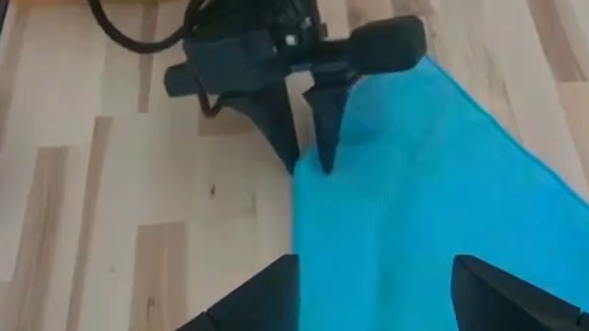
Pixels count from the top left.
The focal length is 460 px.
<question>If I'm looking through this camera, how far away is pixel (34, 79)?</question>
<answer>0.425 m.</answer>
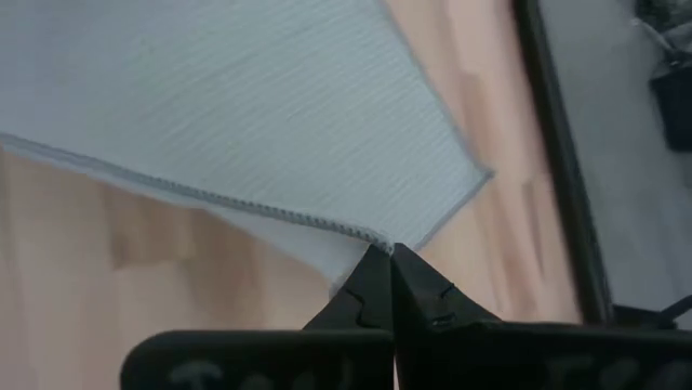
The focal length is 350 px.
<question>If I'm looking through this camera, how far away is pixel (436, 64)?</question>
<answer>0.330 m.</answer>
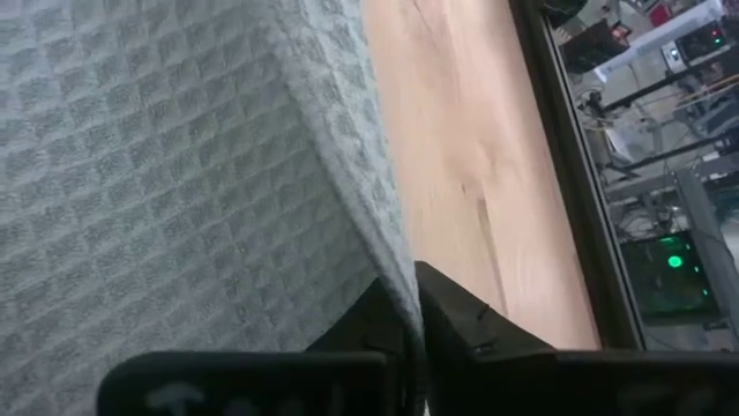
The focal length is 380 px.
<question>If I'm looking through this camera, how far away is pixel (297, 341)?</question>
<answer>0.105 m.</answer>
